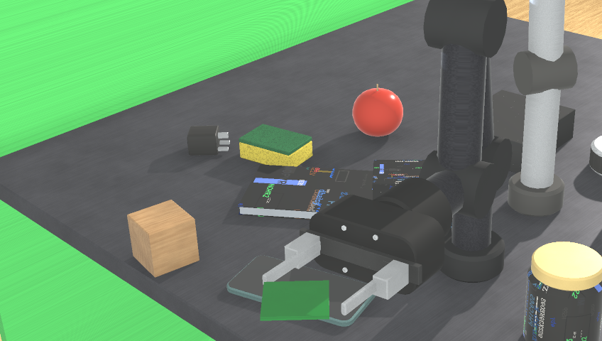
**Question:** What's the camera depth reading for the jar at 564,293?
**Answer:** 0.93 m.

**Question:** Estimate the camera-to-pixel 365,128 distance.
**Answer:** 1.43 m.

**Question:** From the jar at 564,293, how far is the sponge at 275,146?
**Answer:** 0.54 m.

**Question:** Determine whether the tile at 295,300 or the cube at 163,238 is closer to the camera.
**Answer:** The tile.

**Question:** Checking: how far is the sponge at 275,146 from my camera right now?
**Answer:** 1.36 m.

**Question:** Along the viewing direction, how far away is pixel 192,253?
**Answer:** 1.16 m.

